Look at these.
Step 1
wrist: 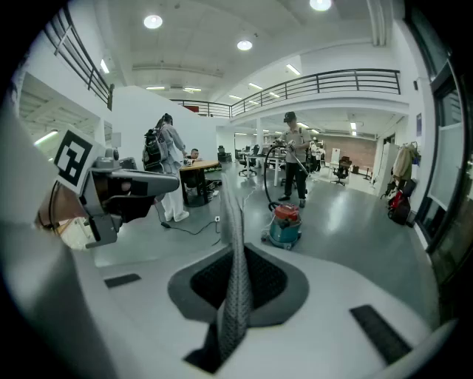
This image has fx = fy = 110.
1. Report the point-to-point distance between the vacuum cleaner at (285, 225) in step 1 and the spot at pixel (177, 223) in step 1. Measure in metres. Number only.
1.55
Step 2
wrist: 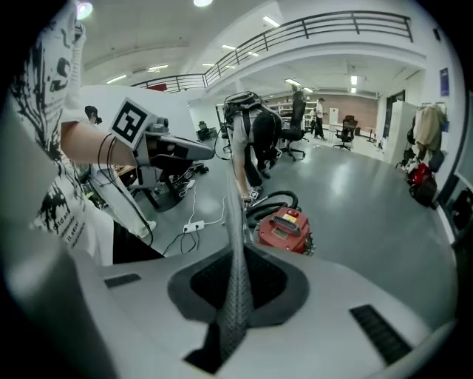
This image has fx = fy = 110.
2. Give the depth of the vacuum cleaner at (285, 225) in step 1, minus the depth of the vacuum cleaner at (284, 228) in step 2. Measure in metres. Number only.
0.52
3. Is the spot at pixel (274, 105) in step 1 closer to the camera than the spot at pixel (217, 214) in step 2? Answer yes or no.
No.
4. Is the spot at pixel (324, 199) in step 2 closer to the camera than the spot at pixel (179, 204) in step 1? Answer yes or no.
Yes.
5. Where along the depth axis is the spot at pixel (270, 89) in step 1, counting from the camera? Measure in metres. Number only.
3.96
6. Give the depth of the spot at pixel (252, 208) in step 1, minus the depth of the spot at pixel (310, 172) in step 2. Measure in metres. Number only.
0.33
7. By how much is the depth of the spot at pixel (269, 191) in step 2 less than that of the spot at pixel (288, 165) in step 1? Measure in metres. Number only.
0.54
